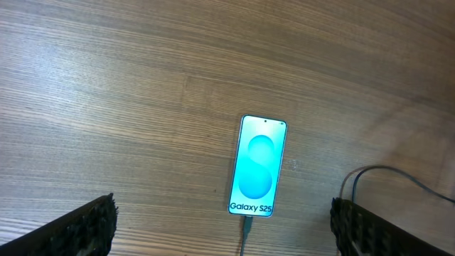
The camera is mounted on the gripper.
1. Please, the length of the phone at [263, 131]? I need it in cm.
Approx. 14.6 centimetres.
